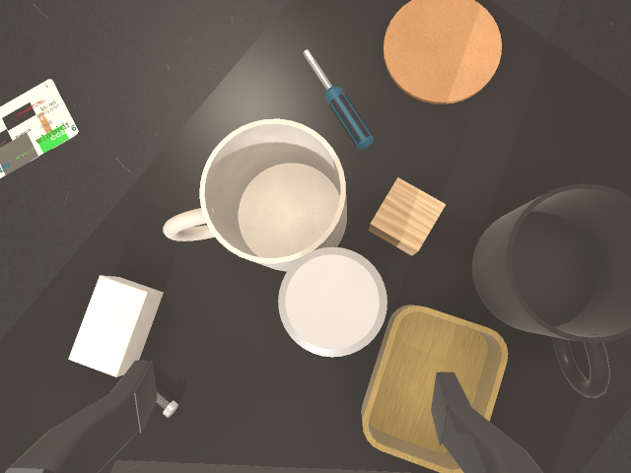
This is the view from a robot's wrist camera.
[request] How far is the tray near (415, 376) from the block near (406, 217), in centimeters?
[reply] 11.5cm
[request] Tell me the distance from the camera to the mug near (269, 195). Answer in centimeters.
[reply] 38.4cm
[request] I want to know how far the can near (332, 302) is from the camera. Answer in centimeters.
[reply] 24.2cm
